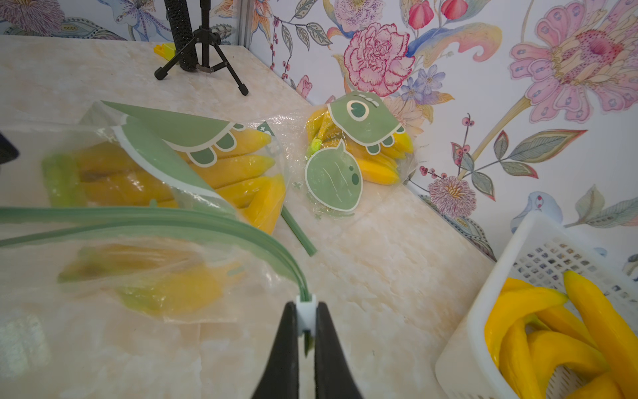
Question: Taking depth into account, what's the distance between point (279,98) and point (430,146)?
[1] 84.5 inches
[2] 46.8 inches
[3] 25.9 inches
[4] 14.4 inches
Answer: 4

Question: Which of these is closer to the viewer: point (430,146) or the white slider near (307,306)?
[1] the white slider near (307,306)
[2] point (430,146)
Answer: 1

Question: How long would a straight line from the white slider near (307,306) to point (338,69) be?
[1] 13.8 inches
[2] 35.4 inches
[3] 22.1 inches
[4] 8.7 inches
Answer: 3

